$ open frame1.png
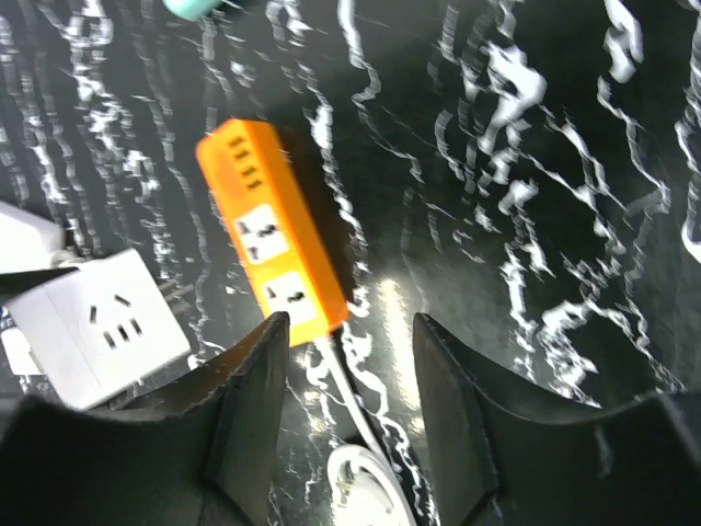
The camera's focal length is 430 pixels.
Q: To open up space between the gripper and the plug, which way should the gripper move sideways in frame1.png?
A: Right.
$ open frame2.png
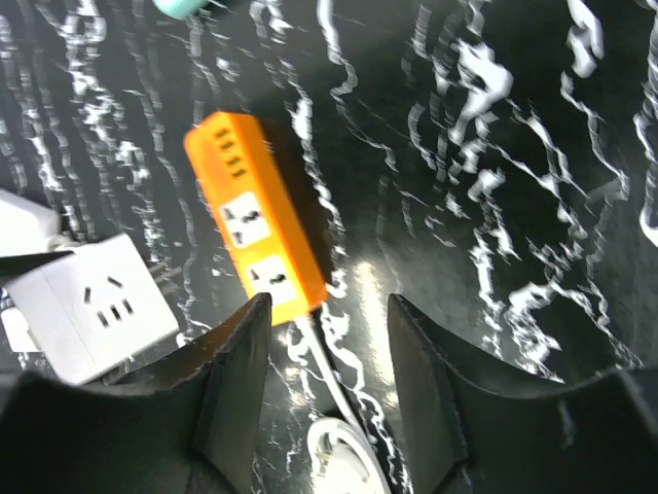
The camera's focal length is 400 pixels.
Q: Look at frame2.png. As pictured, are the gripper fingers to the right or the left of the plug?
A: Right.
